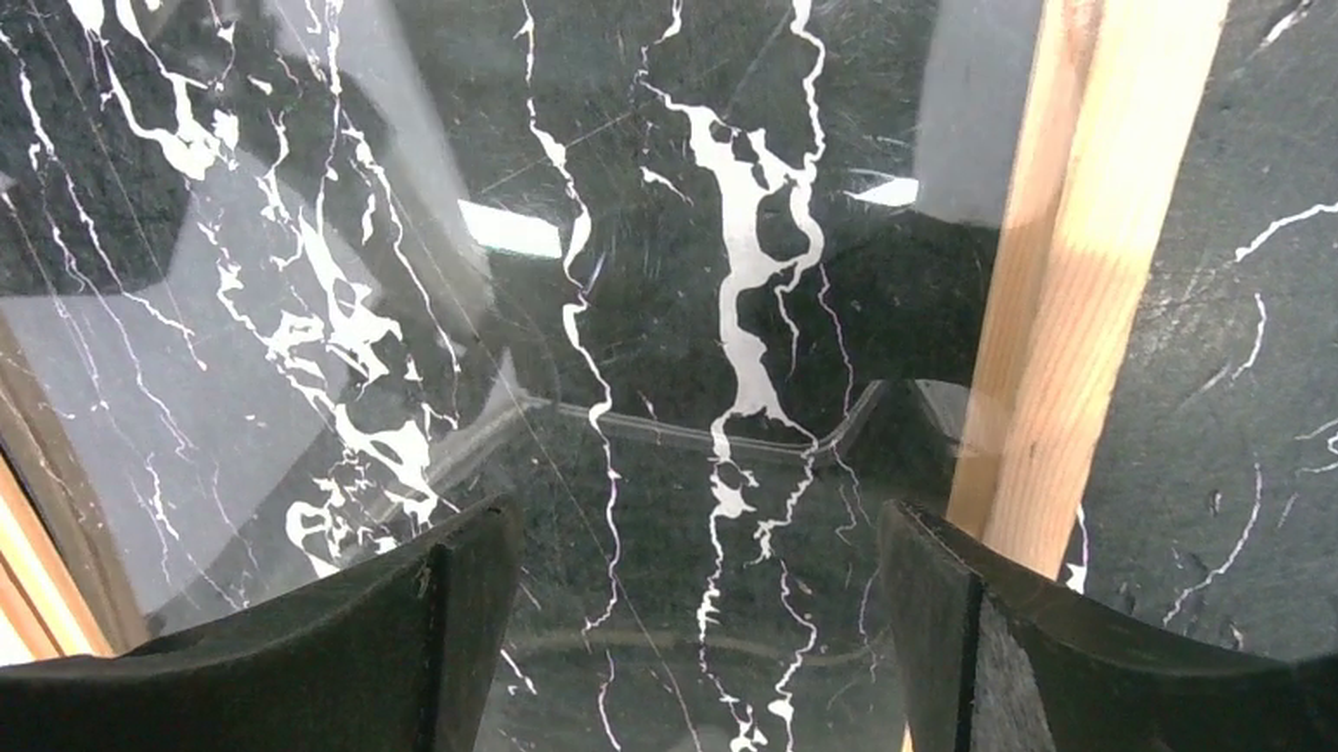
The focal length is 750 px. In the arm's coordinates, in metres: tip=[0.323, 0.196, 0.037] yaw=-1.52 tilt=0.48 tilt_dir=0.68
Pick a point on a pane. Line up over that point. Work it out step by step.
Pane: pixel (446, 252)
Where the gripper would land: (729, 454)
Gap right in the image ~ -0.063 m
Gap up in the image ~ 0.042 m
Image right, in the arm's axes = (cos(yaw), sin(yaw)) = (cos(-1.52), sin(-1.52)) = (0.051, -0.999)
Image up, in the arm's axes = (-sin(yaw), cos(yaw)) = (0.999, 0.051)
Move = gap right * image right + gap up * image up = -0.063 * (0.051, -0.999) + 0.042 * (0.999, 0.051) = (0.039, 0.065) m
New position = tip + move = (0.323, 0.196) + (0.039, 0.065) = (0.362, 0.261) m
Distance to move = sqrt(0.039**2 + 0.065**2) = 0.076 m
Already lined up (within 0.02 m)? 0.076 >= 0.02, so no
